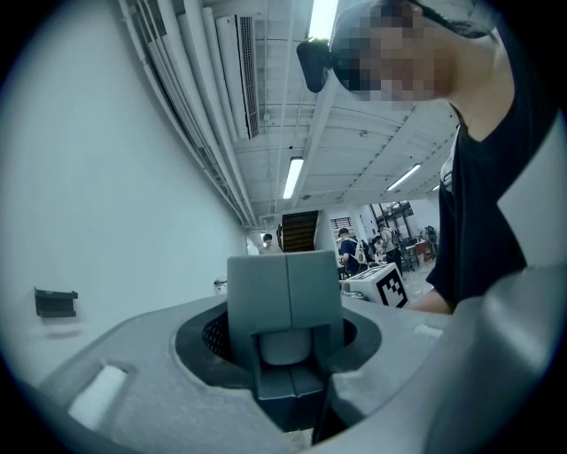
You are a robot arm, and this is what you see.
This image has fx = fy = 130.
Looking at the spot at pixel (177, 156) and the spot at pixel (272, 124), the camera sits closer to the spot at pixel (177, 156).
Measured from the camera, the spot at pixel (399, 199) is 3.79 m away.
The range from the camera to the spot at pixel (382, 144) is 2.00 m.
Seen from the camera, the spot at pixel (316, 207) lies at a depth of 3.93 m.
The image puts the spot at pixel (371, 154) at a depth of 2.27 m.
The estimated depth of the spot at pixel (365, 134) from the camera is 1.73 m.
